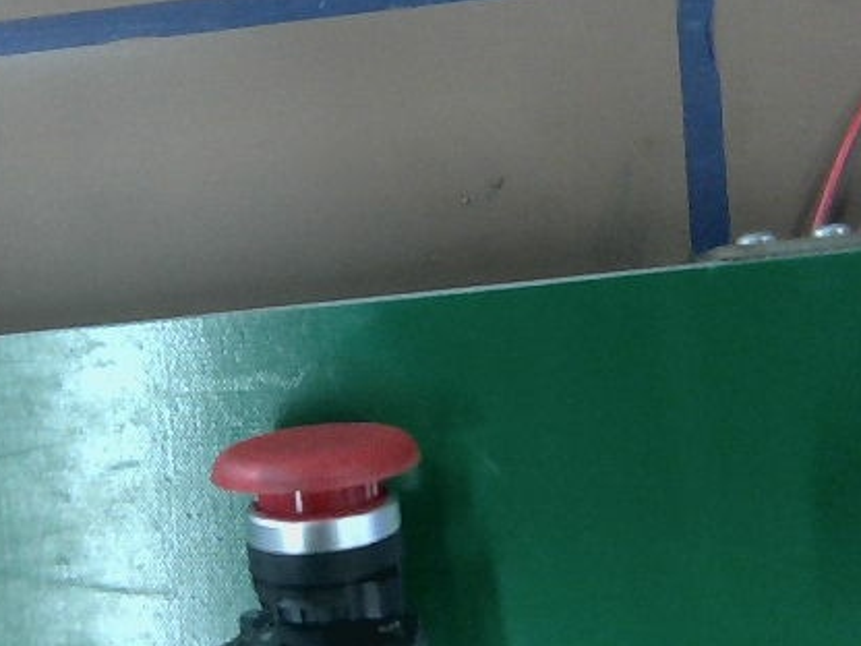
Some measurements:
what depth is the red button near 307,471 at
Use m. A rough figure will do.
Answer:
About 0.18 m from the camera.
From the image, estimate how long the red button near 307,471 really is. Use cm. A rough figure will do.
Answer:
I'd say 4 cm.
